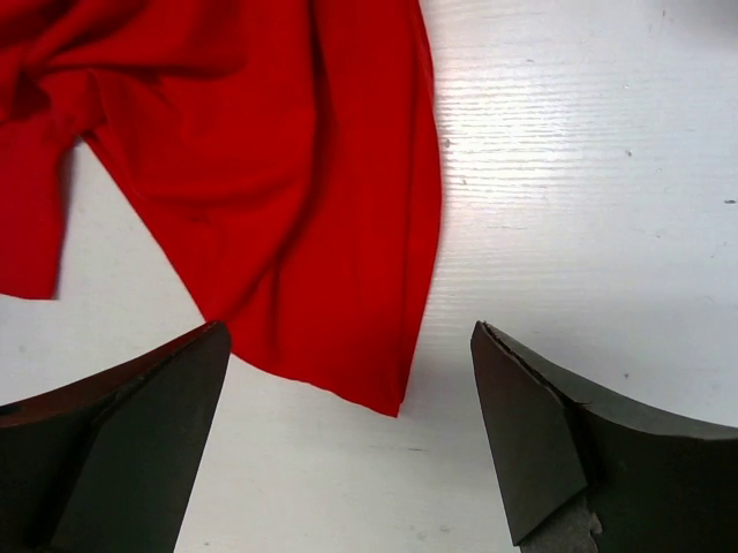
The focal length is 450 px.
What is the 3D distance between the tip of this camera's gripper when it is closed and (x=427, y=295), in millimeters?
112

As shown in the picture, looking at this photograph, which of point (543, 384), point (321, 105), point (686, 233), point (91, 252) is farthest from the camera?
point (91, 252)

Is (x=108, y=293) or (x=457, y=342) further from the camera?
(x=108, y=293)

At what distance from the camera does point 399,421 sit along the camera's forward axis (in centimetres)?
26.9

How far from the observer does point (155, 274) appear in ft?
0.977

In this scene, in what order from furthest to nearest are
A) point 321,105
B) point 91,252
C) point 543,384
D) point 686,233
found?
1. point 91,252
2. point 321,105
3. point 686,233
4. point 543,384

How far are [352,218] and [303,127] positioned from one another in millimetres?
57

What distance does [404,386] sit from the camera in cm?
26.4

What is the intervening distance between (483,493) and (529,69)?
235mm

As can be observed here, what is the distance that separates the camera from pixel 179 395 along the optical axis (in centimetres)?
11.1

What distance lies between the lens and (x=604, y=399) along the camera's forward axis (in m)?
0.086

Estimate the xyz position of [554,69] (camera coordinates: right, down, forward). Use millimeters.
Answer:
(93, -108, 226)

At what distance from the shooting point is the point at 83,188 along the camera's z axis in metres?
0.303

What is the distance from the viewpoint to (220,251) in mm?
277

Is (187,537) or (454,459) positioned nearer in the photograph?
(454,459)

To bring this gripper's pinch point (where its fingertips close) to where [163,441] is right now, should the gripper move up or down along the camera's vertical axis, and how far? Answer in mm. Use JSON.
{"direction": "down", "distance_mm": 20}

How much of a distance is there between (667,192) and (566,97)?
69mm

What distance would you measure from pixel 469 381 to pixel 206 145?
207 millimetres

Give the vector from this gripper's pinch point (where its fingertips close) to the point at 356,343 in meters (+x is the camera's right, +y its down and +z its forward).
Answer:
(-0.001, 0.019, 0.116)

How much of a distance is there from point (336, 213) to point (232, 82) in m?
0.098

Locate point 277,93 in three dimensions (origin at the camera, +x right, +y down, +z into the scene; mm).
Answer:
(-52, -107, 254)

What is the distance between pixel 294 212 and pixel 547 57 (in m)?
0.156

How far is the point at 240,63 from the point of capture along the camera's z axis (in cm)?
25.8

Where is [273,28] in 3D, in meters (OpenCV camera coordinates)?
(-0.053, -0.141, 0.248)

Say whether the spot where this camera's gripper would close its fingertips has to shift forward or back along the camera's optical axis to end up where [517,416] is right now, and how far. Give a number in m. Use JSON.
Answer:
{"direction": "back", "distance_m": 0.042}

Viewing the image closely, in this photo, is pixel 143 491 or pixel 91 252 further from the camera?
pixel 91 252

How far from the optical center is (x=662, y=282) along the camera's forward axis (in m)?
0.226
